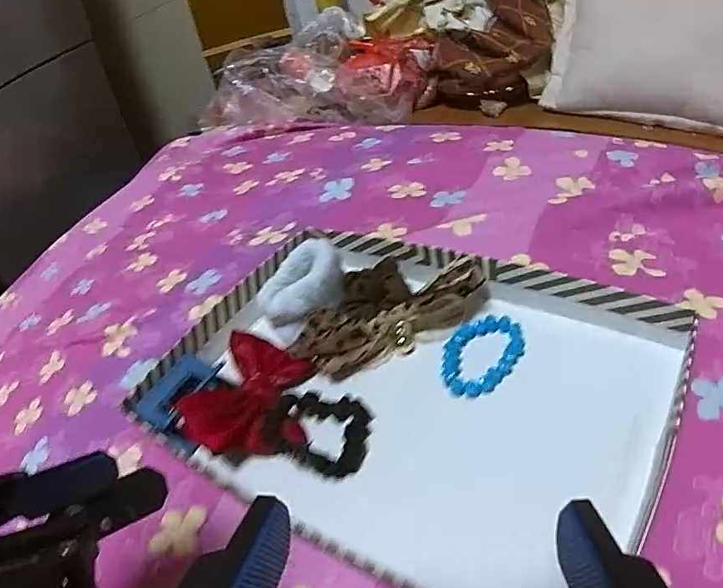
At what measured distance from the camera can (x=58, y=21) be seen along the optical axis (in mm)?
1096

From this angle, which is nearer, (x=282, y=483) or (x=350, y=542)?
(x=350, y=542)

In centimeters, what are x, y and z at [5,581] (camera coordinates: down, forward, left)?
(7.1, 9.6, 10.0)

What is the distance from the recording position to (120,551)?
10.76 inches

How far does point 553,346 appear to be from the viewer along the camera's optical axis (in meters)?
0.321

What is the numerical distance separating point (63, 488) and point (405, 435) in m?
0.195

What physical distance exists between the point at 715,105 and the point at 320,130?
2.112ft

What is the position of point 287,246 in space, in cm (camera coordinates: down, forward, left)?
(-4.2, 43.8, 6.5)

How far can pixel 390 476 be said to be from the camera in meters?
0.275

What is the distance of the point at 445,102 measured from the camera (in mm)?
896

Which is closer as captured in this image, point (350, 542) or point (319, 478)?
point (350, 542)

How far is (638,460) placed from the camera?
0.784ft

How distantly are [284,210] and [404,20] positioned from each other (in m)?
0.612

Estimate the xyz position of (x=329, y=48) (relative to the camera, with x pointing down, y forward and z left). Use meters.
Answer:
(-0.504, 0.958, 0.075)

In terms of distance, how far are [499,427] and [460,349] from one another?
0.068 meters

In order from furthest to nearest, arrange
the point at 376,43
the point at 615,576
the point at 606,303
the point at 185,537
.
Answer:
the point at 376,43
the point at 606,303
the point at 185,537
the point at 615,576

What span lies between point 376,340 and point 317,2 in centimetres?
107.0

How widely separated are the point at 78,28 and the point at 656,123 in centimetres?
144.9

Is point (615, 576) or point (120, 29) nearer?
point (615, 576)

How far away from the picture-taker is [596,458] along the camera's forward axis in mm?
248

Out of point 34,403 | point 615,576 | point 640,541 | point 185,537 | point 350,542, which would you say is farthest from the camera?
point 34,403

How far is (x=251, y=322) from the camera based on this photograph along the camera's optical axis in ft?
1.358

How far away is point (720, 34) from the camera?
2.060 feet
